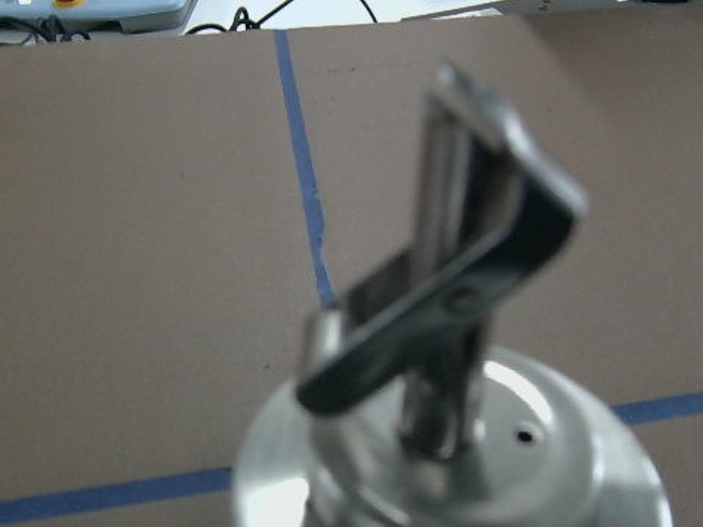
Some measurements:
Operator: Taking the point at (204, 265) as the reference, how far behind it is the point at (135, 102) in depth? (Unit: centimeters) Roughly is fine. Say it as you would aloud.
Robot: Twelve centimetres
